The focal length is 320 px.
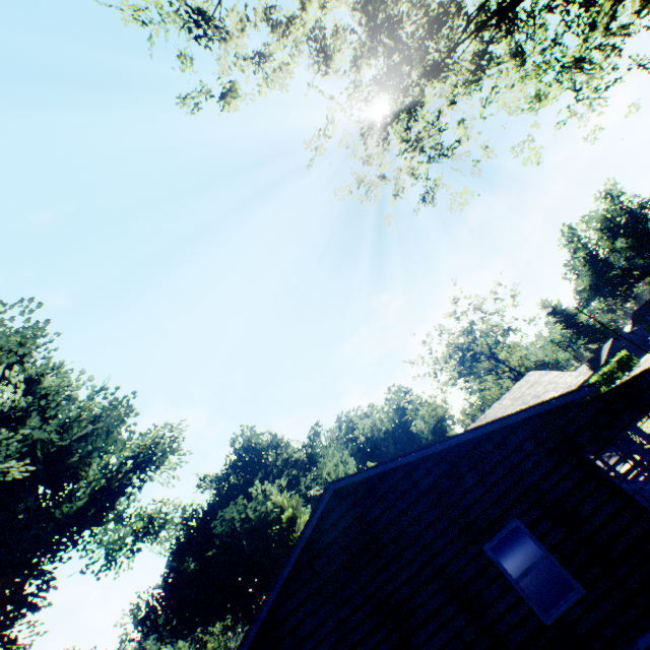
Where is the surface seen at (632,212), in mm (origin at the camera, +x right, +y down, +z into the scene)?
(73025, -26675, 77250)

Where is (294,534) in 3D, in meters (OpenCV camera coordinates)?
(-3.12, 21.11, 32.72)

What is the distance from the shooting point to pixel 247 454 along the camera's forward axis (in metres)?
48.5

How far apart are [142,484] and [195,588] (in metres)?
14.9

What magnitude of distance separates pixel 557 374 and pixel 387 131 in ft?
52.1

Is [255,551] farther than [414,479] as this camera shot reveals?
Yes

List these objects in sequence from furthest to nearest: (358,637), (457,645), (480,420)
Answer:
(480,420)
(358,637)
(457,645)

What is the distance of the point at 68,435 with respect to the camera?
26375mm

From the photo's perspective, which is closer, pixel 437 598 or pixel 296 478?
pixel 437 598

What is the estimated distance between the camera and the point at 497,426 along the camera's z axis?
7.76 m

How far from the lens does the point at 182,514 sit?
2019 inches

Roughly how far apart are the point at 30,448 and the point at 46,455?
1.25 meters

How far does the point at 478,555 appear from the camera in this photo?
7355 millimetres

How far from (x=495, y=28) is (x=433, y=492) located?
16.2 metres

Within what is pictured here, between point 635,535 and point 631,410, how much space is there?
247 centimetres

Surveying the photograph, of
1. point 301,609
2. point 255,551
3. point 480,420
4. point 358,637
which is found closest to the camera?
point 358,637

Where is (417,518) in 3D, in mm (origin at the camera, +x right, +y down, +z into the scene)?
(2303, 4795, 8055)

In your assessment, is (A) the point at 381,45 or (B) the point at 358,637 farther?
(A) the point at 381,45

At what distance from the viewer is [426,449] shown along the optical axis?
8.12 meters

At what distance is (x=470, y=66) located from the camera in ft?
52.5

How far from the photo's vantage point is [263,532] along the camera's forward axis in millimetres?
37469

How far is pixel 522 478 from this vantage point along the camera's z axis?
7.60m

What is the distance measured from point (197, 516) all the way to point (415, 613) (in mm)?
50521
